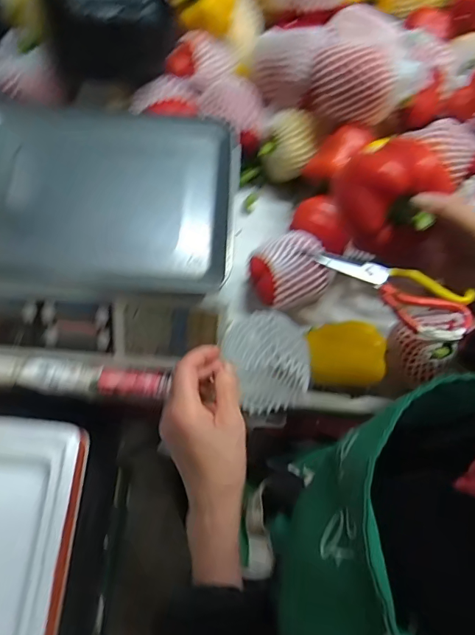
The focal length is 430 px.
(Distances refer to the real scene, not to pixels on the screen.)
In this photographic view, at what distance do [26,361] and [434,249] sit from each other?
0.48m

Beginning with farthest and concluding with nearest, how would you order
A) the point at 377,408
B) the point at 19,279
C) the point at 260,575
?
the point at 377,408 > the point at 19,279 > the point at 260,575

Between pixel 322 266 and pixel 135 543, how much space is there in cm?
102.6

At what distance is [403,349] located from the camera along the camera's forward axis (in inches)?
20.81

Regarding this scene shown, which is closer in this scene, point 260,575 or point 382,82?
point 260,575

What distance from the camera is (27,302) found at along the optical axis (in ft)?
1.64

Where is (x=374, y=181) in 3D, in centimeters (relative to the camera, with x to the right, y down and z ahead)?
(11.4, -11.3, 36.0)

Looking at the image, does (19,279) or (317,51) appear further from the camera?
(317,51)

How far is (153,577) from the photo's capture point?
117.5 cm

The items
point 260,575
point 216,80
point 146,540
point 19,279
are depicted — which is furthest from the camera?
point 146,540

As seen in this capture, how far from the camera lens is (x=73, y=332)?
0.52 meters

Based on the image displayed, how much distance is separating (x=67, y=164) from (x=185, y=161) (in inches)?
5.54

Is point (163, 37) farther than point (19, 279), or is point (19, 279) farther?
point (163, 37)

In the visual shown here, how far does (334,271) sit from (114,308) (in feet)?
0.90

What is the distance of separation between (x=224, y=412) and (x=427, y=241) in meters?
0.23

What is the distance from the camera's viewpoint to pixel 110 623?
1.09 metres

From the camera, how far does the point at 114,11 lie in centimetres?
53.2

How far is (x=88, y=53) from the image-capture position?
0.55m

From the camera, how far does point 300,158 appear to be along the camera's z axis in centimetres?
60.7

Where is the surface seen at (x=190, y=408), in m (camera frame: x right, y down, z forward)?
(-0.037, 0.072, 0.341)

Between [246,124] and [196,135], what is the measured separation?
88 mm

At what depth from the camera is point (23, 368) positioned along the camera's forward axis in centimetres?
53.0

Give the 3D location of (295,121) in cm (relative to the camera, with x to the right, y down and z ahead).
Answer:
(7.9, -26.6, 58.8)
